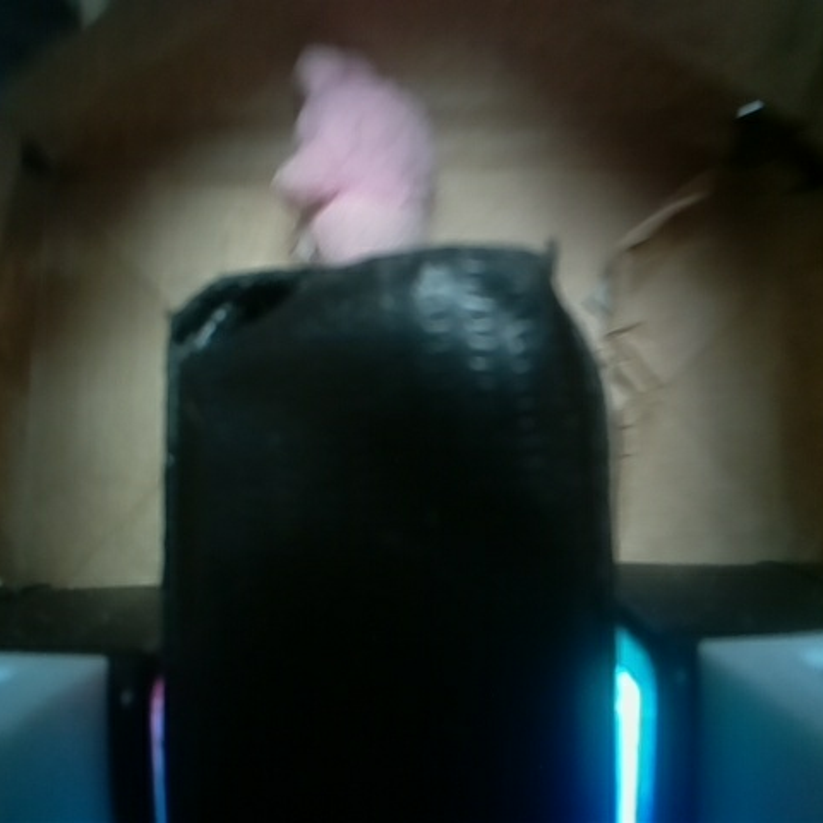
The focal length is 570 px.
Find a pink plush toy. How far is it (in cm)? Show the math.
Pixel: (355, 179)
Edge pixels: (298, 149), (432, 174)
Size in pixels = √((432 - 298)² + (174 - 149)²) = 136 px
True size ≈ 3.9 cm
Depth = focal length × true size / size in pixels = 570 × 3.9 / 136 = 16.3 cm
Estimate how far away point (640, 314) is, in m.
0.182
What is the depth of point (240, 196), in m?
0.191
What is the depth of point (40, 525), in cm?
18.0
